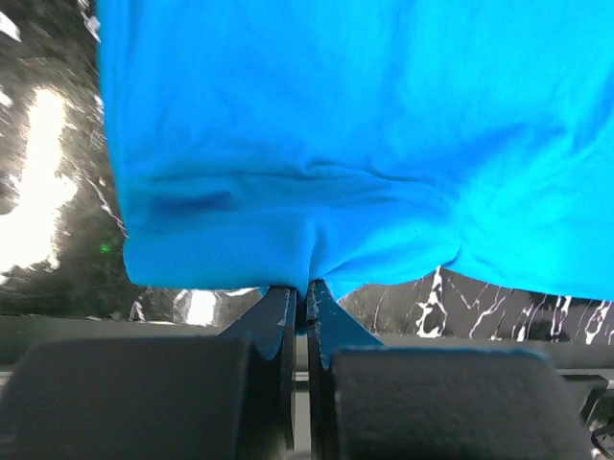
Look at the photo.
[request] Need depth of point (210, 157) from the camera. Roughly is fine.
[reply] 19 cm or so.
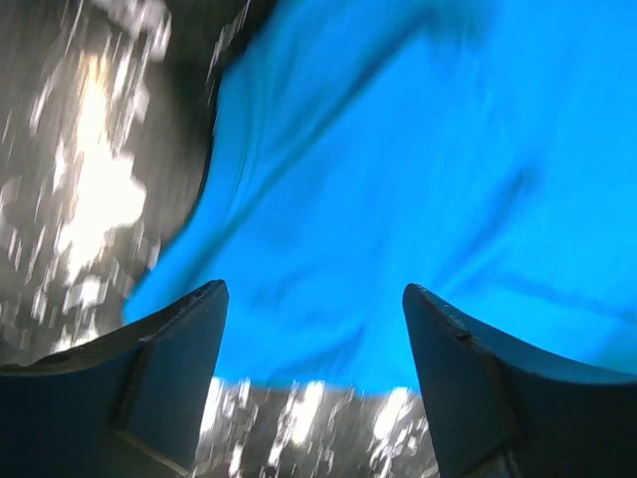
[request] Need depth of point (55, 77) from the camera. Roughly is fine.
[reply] 16 cm or so.
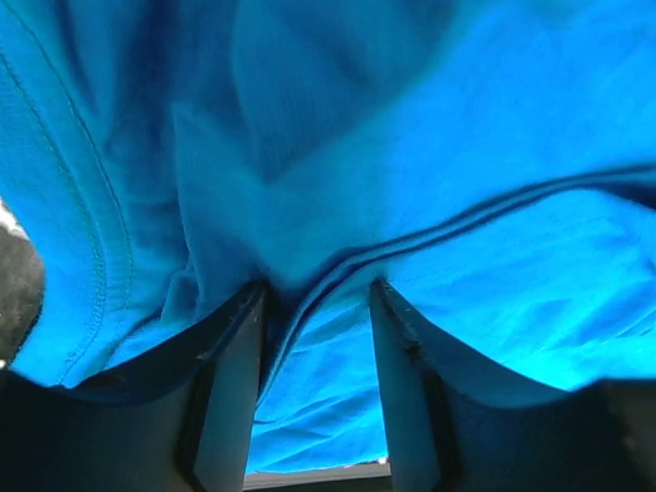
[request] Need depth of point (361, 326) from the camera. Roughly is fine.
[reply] 16 cm or so.
